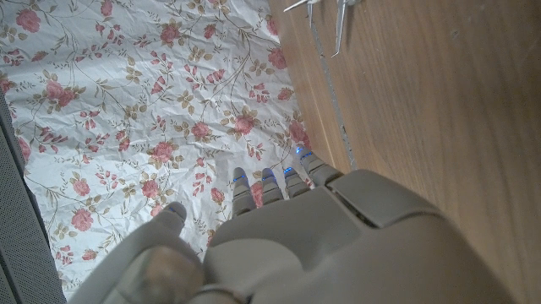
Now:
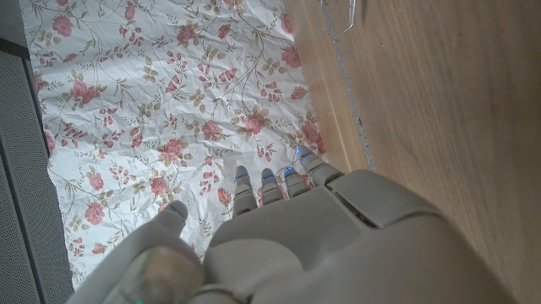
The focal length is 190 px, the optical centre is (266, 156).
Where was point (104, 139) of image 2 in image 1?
[88, 144]
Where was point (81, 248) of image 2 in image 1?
[70, 256]
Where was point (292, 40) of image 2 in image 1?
[278, 42]
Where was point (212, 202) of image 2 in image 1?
[206, 201]
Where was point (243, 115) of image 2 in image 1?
[232, 116]
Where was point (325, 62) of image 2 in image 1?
[311, 71]
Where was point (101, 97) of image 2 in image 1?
[79, 99]
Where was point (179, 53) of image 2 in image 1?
[164, 53]
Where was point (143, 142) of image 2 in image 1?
[131, 145]
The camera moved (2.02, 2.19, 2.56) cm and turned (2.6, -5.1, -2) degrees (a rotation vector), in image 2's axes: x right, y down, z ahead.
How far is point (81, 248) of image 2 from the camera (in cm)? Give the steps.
Match in image 1: (70, 256)
Lens distortion: small, but non-square pixels can throw off triangulation
Estimated depth ≈ 56.7 cm
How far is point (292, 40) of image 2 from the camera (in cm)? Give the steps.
Match in image 1: (278, 42)
Lens distortion: small, but non-square pixels can throw off triangulation
Estimated depth ≈ 54.1 cm
